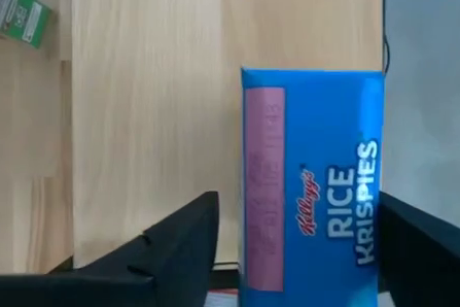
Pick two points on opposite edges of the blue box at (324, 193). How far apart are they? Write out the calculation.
True size ≈ 3.5 cm
Opposite edges: (243, 193), (378, 194)
Size in the image = √((378 − 243)² + (194 − 193)²) = 135 px
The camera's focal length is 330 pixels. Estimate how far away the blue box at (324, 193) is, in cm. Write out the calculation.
Distance = focal length × true size ÷ size in the image = 330 × 3.5 ÷ 135 = 8.6 cm
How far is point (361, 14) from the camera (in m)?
0.219
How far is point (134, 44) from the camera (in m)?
0.203
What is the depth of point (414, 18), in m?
1.296
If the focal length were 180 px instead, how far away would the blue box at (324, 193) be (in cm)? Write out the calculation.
Distance = focal length × true size ÷ size in the image = 180 × 3.5 ÷ 135 = 4.7 cm
